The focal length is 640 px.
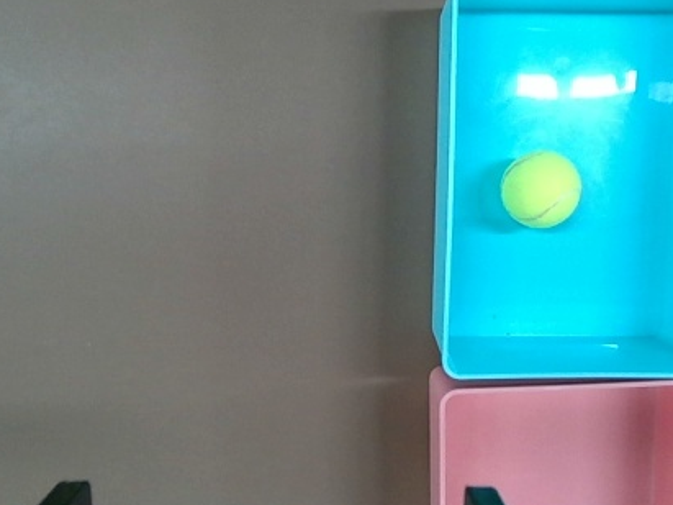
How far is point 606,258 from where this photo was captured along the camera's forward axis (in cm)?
59.6

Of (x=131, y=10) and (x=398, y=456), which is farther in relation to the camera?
(x=398, y=456)

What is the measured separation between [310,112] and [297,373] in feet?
0.792

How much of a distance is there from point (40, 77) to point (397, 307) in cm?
38.5

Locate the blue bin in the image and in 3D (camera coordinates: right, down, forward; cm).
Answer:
[442, 169], at (8.8, -6.9, 53.2)

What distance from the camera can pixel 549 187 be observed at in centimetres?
51.8

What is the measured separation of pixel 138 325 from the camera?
23.17 inches

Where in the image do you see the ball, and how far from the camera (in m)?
(541, 192), 0.520 m

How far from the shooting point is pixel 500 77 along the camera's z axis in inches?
22.75

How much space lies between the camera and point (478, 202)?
58.9 cm

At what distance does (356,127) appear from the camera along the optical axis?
22.74 inches

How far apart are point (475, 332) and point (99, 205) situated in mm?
369

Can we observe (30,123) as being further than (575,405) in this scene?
No

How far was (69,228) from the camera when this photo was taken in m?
0.578

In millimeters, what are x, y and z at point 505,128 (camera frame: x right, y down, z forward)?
(153, -112, 583)

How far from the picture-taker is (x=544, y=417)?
0.608 meters

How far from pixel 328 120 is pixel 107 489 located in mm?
410

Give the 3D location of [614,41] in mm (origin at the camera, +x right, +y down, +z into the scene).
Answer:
(251, -190, 578)
